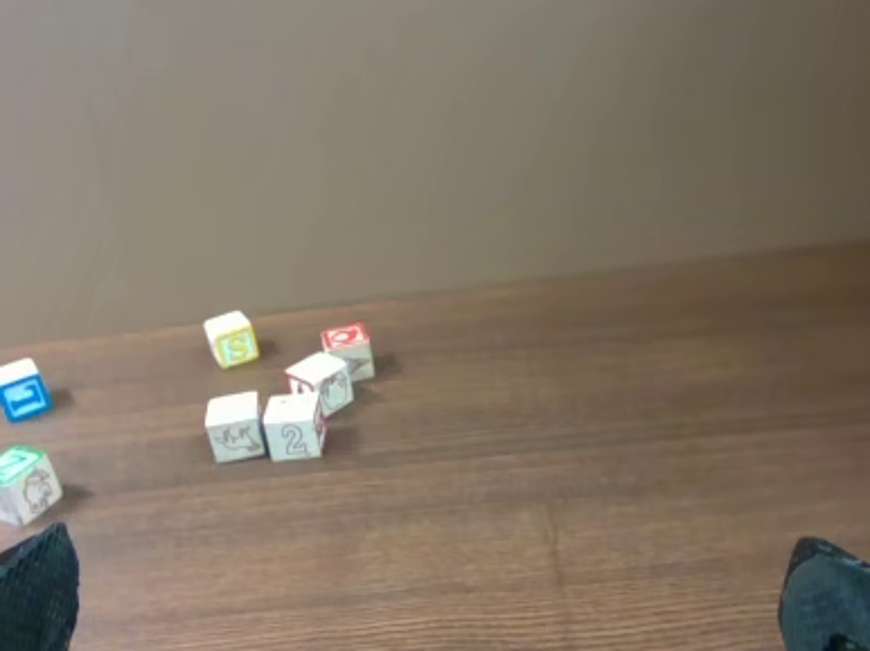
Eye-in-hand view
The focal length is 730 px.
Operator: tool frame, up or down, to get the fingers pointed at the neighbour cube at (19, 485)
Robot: down
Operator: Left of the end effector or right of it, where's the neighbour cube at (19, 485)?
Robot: left
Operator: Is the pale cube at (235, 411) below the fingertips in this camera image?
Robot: no
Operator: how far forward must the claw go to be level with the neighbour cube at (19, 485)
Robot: approximately 25.5 cm
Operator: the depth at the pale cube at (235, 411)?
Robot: approximately 44.4 cm
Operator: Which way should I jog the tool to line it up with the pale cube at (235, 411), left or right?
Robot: left
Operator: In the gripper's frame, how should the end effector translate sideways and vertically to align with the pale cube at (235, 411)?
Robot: 12.0 cm left and 17.2 cm down
